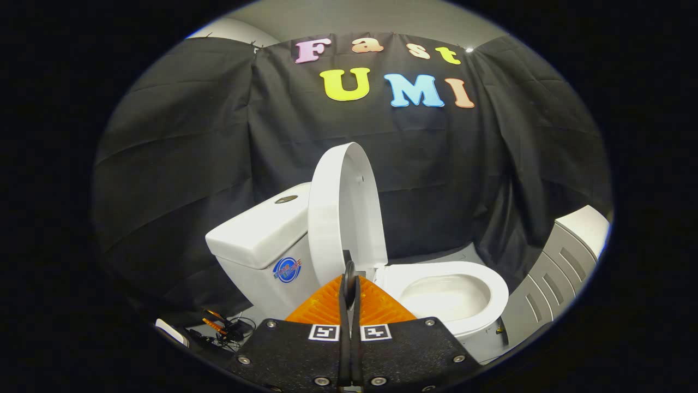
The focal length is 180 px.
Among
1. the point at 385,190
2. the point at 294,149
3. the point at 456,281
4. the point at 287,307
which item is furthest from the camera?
the point at 385,190

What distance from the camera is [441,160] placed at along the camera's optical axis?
3.353 feet

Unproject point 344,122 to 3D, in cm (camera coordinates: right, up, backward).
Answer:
(-5.7, 53.7, -93.4)

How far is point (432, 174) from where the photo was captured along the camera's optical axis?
1.038m

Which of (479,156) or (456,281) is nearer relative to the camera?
(456,281)

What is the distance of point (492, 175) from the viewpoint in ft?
3.308

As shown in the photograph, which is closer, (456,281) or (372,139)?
(456,281)

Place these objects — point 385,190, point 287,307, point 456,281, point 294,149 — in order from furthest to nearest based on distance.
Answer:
point 385,190
point 294,149
point 456,281
point 287,307

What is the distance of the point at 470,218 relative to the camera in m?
1.146

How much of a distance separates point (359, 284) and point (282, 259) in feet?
0.382

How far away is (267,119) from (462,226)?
1.543m

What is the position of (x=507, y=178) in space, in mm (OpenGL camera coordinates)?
(1039, 199, -874)

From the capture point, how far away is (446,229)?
44.89 inches

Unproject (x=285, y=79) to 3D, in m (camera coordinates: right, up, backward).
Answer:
(-0.439, 0.898, -0.801)

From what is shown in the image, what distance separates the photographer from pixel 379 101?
92.2 cm

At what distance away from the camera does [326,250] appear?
13.5cm

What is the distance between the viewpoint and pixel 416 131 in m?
0.973

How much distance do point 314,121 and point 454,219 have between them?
1.176 metres

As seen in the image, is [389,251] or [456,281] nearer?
[456,281]

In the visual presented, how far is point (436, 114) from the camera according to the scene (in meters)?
0.949

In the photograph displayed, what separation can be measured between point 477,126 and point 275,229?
142.5 centimetres

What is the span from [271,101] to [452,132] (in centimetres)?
117.3

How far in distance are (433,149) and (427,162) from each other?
0.104 m
